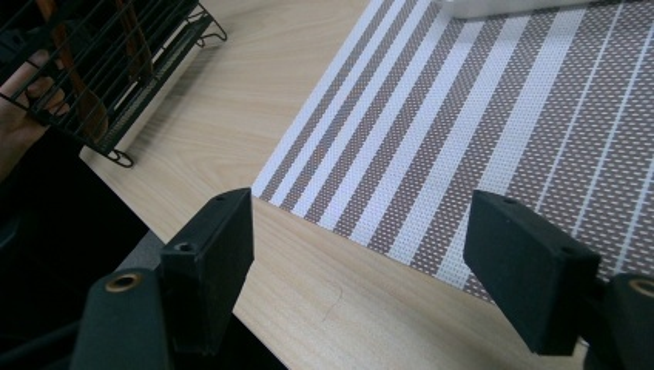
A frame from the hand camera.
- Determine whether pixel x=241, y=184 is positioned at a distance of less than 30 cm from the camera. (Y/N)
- Y.
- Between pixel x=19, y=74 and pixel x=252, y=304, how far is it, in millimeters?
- About 471 mm.
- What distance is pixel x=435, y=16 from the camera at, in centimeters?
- About 20.8 cm.
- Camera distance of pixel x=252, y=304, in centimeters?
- About 17.3 cm.
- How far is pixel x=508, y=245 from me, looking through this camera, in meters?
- About 0.080 m.
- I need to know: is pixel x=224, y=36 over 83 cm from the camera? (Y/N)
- N.
